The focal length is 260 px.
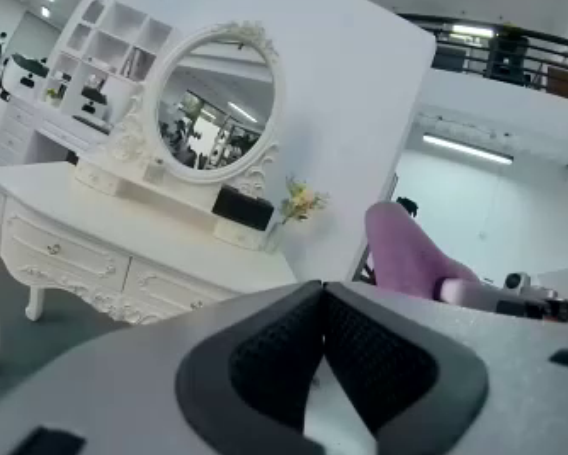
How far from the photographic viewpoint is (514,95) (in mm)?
1864

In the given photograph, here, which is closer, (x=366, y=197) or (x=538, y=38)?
(x=366, y=197)

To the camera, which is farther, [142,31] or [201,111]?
[142,31]

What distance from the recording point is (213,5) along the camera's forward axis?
1.949 m

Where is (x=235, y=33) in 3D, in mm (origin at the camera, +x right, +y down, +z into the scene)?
(-222, -770, 841)

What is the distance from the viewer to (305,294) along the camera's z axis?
0.106 meters

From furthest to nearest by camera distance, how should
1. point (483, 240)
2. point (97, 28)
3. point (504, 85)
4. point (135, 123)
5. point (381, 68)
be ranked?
1. point (483, 240)
2. point (504, 85)
3. point (97, 28)
4. point (381, 68)
5. point (135, 123)

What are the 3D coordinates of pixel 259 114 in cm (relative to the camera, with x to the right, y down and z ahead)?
(-11.4, -47.4, 101.8)

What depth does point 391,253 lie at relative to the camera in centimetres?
19.0

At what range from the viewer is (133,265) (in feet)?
2.070

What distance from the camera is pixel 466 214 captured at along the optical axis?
10.144 feet

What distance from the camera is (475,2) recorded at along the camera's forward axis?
7.757 feet

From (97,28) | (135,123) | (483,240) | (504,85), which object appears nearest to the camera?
(135,123)

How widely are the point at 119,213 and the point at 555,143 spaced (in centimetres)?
372.4

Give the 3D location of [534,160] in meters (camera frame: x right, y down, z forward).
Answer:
(3.474, -0.717, 2.513)

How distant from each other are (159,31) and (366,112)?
2.116 meters

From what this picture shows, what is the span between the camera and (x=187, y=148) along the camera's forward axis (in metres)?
1.012

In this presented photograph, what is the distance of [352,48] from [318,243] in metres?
1.051

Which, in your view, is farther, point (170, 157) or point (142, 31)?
point (142, 31)

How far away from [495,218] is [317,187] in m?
3.210

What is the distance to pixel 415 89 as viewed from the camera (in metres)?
1.009

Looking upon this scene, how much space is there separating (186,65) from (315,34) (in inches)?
34.07
